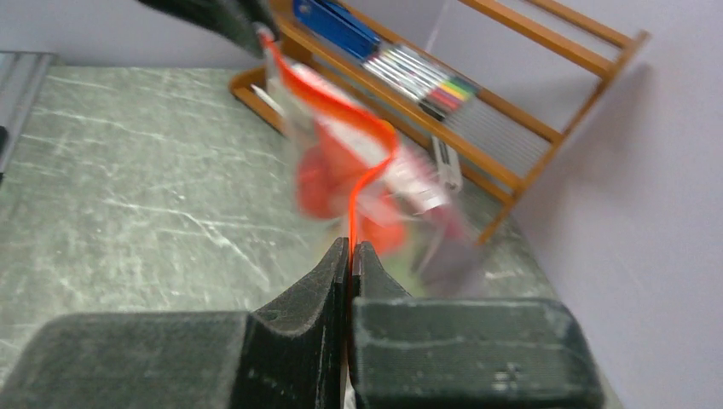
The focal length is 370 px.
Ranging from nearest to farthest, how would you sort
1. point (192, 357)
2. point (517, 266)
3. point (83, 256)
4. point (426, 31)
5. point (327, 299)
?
1. point (192, 357)
2. point (327, 299)
3. point (83, 256)
4. point (517, 266)
5. point (426, 31)

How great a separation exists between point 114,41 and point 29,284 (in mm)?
442

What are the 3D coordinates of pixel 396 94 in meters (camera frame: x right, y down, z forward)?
(0.037, -0.141, 0.481)

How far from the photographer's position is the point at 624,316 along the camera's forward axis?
0.440 m

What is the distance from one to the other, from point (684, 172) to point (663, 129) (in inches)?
1.95

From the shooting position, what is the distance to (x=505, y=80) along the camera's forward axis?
59.9 cm

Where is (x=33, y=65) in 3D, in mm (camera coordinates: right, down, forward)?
(-555, -228, 608)

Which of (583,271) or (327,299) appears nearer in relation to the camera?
(327,299)

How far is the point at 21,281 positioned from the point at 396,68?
1.660 feet

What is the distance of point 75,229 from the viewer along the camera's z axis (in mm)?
447

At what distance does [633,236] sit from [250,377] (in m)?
0.504

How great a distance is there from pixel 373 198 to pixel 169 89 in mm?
603

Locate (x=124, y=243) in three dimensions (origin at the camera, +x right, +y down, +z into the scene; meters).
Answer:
(-0.299, 0.050, 0.449)

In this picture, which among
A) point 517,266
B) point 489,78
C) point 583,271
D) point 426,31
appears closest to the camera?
point 583,271

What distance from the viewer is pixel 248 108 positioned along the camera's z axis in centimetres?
64.5

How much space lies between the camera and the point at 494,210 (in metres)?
0.595

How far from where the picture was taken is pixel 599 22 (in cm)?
43.5

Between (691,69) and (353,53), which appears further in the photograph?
(353,53)

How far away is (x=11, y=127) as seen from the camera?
0.521 meters

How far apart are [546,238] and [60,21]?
84.5cm

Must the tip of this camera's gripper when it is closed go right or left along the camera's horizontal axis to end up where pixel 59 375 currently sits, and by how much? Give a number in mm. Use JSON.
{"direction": "left", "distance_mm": 19}

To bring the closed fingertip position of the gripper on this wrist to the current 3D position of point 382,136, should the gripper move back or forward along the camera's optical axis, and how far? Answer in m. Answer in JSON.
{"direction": "forward", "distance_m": 0.052}

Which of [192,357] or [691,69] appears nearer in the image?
[192,357]

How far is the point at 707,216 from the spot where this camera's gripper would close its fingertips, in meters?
0.389

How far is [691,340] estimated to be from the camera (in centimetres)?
37.5

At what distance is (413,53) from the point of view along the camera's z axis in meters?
0.539

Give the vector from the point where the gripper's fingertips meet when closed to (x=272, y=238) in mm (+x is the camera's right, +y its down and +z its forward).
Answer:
(-122, 28, 344)
